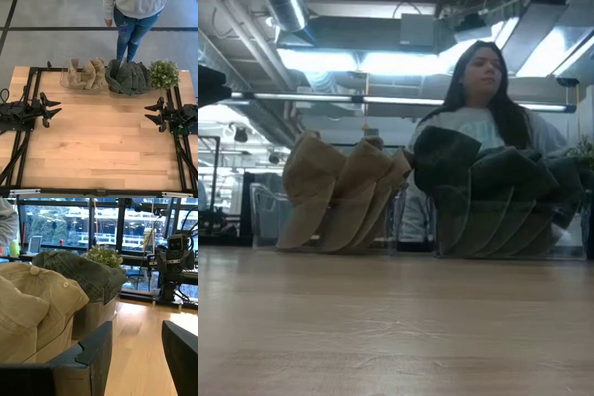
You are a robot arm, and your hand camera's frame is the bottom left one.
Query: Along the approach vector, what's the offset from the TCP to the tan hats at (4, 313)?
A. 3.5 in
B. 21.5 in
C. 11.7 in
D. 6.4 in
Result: A. 3.5 in
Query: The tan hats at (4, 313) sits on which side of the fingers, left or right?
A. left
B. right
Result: A. left
